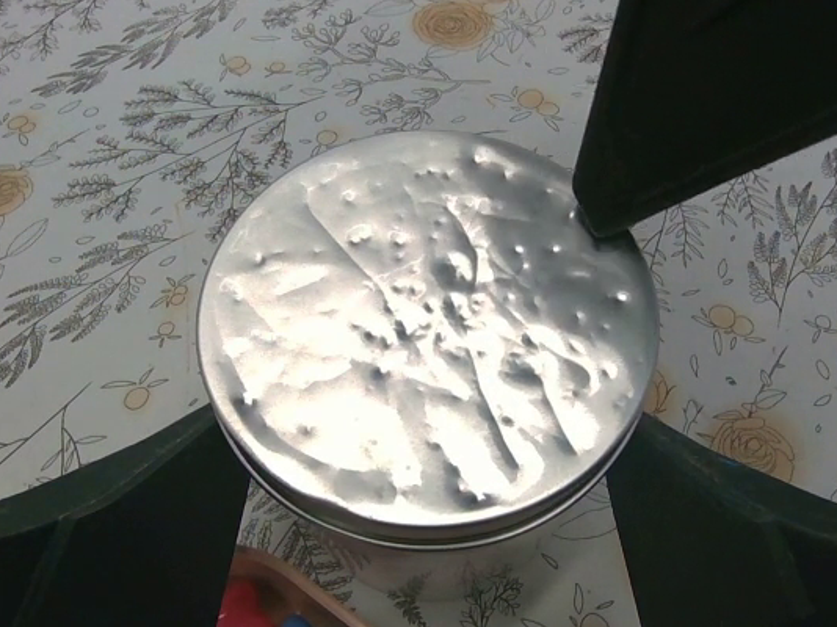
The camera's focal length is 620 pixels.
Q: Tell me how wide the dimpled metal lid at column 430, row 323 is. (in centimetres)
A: I'd estimate 8.0 cm.
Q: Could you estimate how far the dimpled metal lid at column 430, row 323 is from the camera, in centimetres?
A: It's roughly 10.7 cm from the lens.
